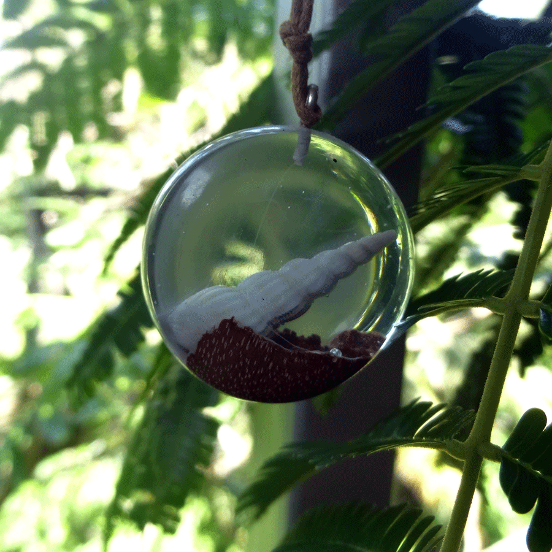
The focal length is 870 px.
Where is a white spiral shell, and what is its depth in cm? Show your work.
Pixel: (272, 292)
Edge pixels: (171, 331), (395, 237)
Apparent size = √((395 - 171)² + (331 - 237)²) = 243 px
Actual size ≈ 2.6 cm
Distance = focal length · actual size / apparent size = 870 · 2.6 / 243 = 9.3 cm
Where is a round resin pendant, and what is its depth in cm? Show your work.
Pixel: (277, 264)
Edge pixels: (223, 391), (331, 138)
Apparent size = √((331 - 223)² + (391 - 138)²) = 275 px
Actual size ≈ 3.0 cm
Distance = focal length · actual size / apparent size = 870 · 3.0 / 275 = 9.5 cm
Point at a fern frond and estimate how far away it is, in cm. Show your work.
Pixel: (327, 454)
Edge pixels: (239, 498), (471, 412)
Apparent size = √((471 - 239)² + (498 - 412)²) = 247 px
Actual size ≈ 3.2 cm
Distance = focal length · actual size / apparent size = 870 · 3.2 / 247 = 11.3 cm
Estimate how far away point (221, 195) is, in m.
0.095
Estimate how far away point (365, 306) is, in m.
0.097
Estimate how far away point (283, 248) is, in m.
0.093
